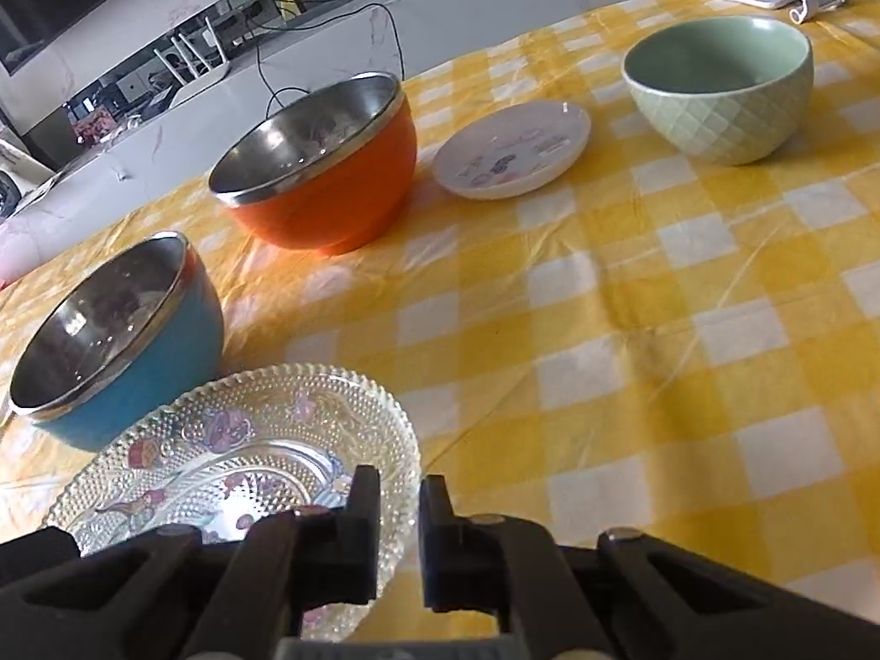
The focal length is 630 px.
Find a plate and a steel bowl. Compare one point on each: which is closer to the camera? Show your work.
Plate: pixel (515, 149), depth ≈ 35.5 cm
Steel bowl: pixel (319, 175), depth ≈ 29.9 cm
Compare the depths: 29.9 < 35.5
Closer to the camera: steel bowl
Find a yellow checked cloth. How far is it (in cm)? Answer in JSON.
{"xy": [814, 364], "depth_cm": 17.8}
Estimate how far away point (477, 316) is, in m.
0.272
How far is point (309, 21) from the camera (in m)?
1.520
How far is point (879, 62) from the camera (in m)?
0.267
